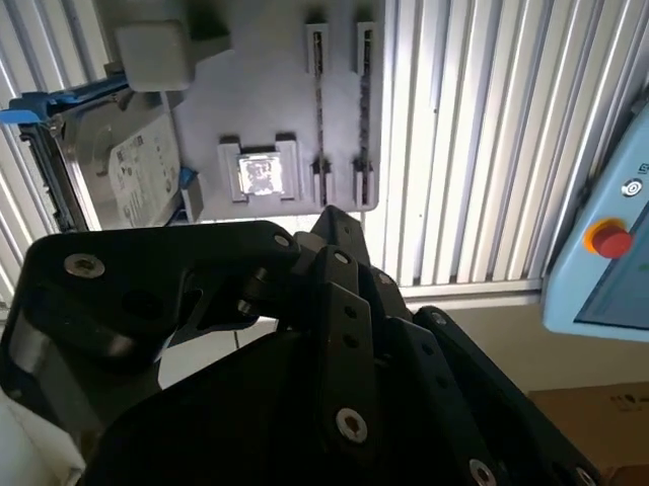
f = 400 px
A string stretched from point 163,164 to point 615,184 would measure 382 mm.
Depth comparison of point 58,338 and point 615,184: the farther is point 615,184.
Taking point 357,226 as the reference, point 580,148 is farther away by 210 mm.
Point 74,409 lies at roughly 64 mm from the camera.
